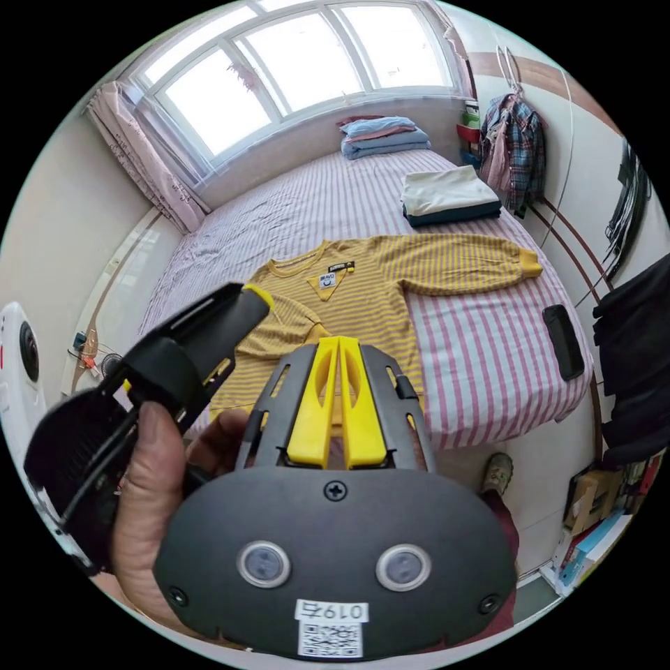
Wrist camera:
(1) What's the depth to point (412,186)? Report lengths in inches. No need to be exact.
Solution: It's 28 in away.
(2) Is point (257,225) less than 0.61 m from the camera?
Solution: Nope
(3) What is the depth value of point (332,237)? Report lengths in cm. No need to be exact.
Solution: The depth is 87 cm.
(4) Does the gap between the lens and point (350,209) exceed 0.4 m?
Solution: Yep
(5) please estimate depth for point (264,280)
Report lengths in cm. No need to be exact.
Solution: Roughly 90 cm.
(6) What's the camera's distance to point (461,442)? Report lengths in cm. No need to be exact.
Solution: About 45 cm.
